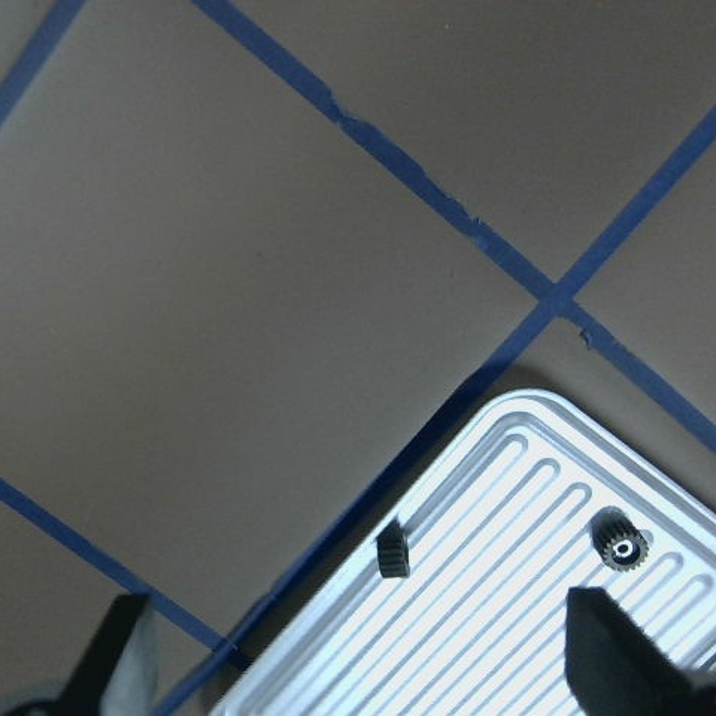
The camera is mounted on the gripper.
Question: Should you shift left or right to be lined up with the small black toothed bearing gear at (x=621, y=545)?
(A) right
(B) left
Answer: A

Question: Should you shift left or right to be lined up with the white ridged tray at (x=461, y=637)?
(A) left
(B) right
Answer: B

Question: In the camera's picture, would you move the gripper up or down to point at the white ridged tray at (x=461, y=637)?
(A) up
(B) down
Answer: B

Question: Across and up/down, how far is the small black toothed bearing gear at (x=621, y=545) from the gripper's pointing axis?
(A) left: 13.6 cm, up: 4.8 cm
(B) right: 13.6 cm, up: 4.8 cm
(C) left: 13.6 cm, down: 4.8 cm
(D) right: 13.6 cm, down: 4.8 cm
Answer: D

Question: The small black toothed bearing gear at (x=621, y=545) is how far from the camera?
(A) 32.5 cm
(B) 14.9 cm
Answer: A

